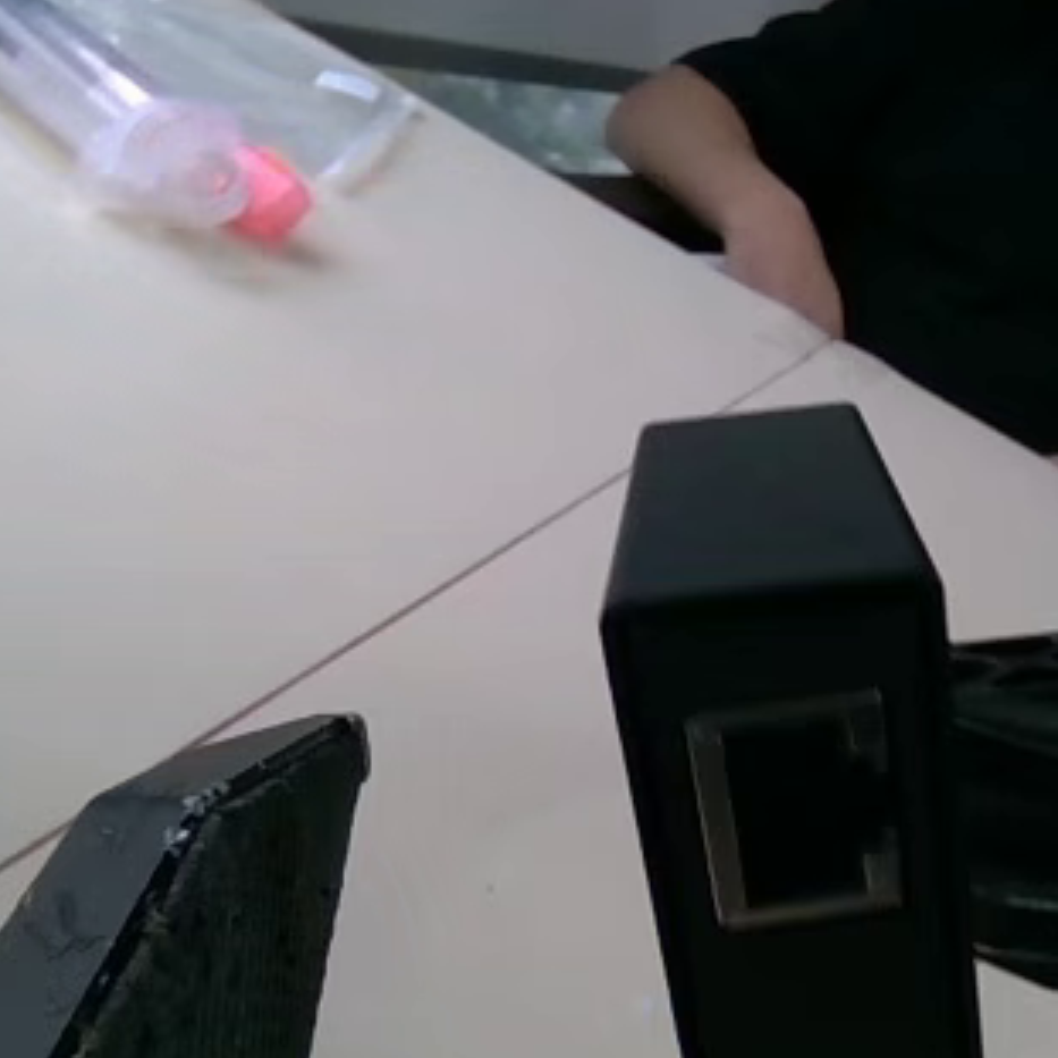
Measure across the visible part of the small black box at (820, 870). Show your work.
Actual size ≈ 2.1 cm
Edges: (654, 892), (957, 852)
Size in pixels = √((957 - 654)² + (892 - 852)²) = 306 px
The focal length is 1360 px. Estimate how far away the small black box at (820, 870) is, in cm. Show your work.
Distance = focal length · actual size / size in pixels = 1360 · 2.1 / 306 = 9.3 cm
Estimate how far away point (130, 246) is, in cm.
45.4
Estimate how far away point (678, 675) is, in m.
0.089
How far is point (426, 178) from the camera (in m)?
0.633
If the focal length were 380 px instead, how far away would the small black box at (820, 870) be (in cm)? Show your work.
Distance = focal length · actual size / size in pixels = 380 · 2.1 / 306 = 2.6 cm
